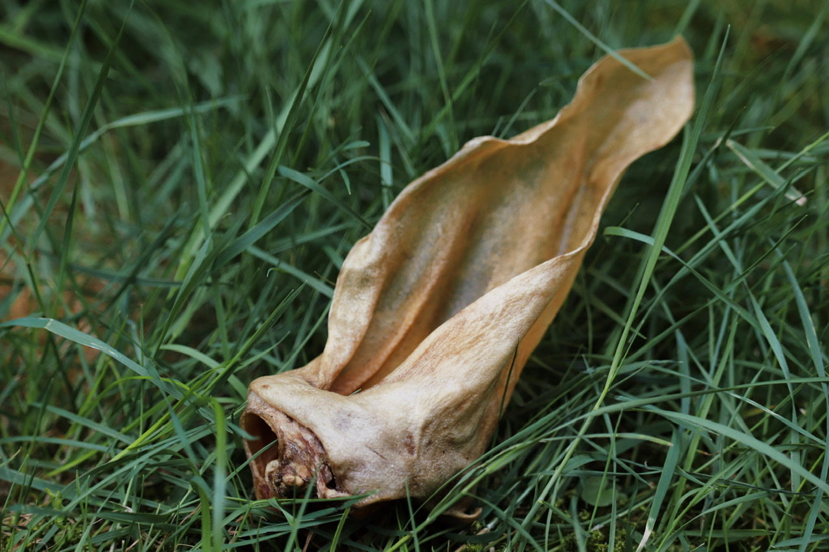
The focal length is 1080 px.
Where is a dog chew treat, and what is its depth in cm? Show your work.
Pixel: (456, 296)
Endpoints: (287, 495), (679, 37)
Span in the image = √((679 - 287)² + (495 - 37)²) = 603 px
True span ≈ 14.0 cm
Depth = focal length × true span / span in the image = 1080 × 14.0 / 603 = 25.1 cm
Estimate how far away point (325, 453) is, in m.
0.226
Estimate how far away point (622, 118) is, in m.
0.281
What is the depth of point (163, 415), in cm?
25.1
